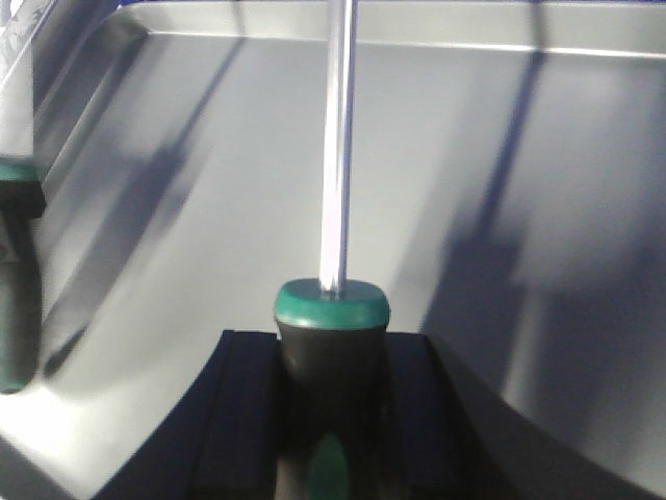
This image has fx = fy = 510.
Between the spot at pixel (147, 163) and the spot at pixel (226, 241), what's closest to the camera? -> the spot at pixel (226, 241)
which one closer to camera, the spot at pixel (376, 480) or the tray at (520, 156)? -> the spot at pixel (376, 480)
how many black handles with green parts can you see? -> there are two of them.
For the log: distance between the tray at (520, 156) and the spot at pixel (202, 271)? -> 5.4 inches
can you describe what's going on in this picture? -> a dark gripper at the bottom of the view is lined up with a tool that has a black and green handle and a shiny metal shaft. behind it is a smooth grey surface with a raised rim, like a metal tray, with long shadows falling across it. part of another black and green handle shows at the left edge.
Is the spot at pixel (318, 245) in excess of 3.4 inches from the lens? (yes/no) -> yes
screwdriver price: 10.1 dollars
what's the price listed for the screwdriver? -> 10.1 dollars
